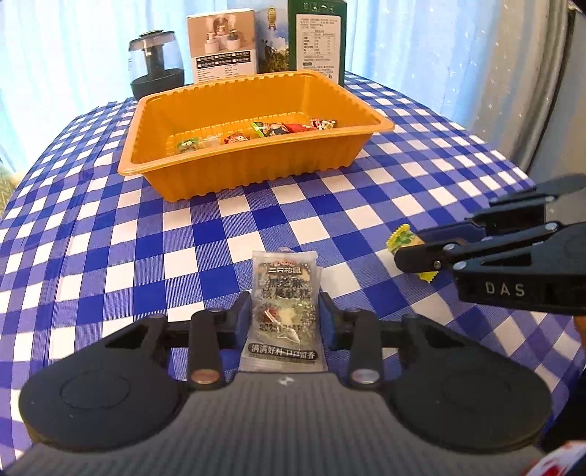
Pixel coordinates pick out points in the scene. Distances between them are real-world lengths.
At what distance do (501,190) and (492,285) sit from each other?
30.1cm

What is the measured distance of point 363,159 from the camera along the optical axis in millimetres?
323

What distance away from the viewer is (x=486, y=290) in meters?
0.092

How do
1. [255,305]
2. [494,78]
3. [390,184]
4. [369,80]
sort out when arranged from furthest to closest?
[494,78]
[369,80]
[390,184]
[255,305]

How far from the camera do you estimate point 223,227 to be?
23.9cm

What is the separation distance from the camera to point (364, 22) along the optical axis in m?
0.667

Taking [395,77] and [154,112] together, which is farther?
[395,77]

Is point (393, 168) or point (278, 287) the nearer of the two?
point (278, 287)

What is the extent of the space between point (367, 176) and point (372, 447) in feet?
0.952

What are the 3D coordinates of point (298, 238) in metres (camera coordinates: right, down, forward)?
(0.011, 0.006, 0.230)

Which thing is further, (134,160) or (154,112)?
(154,112)

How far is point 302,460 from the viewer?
3.6 cm

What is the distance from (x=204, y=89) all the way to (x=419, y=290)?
1.202 ft

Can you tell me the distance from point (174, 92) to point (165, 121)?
4.4 cm

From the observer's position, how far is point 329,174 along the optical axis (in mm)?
298

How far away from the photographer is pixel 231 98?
1.194ft

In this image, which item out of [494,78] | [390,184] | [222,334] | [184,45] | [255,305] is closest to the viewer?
[222,334]

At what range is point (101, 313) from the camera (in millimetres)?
172

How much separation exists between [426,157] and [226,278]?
308 mm

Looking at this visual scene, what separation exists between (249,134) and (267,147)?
142 millimetres

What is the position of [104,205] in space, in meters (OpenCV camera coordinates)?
(-0.206, -0.030, 0.261)

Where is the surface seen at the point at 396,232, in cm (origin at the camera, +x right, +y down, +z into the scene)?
(8.1, 0.0, 18.8)

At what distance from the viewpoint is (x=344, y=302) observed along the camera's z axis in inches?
7.36
